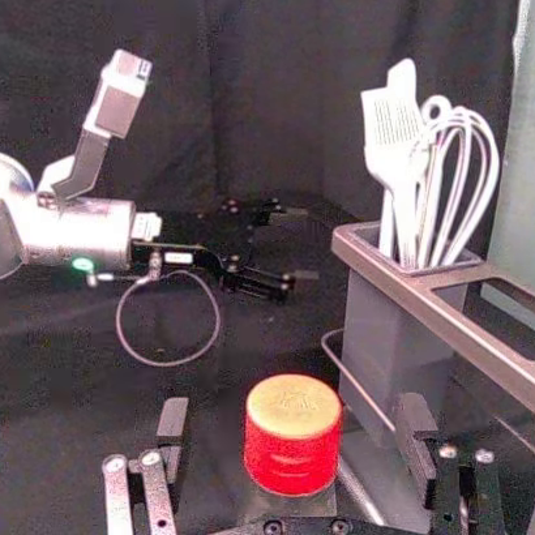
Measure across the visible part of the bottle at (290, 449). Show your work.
Real size ≈ 2.7 cm
Endpoints: (245, 447), (337, 452)
Size in pixels = √((337 − 245)² + (452 − 447)²) = 92 px
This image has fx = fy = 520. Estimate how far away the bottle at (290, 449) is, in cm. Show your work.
Distance from the camera = focal length × real size / size in pixels = 520 × 2.7 / 92 = 15.3 cm
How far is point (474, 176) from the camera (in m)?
0.892
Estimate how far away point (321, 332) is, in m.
0.487
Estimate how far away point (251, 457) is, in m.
0.154
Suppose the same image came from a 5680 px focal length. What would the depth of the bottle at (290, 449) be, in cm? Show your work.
Distance from the camera = focal length × real size / size in pixels = 5680 × 2.7 / 92 = 166.7 cm
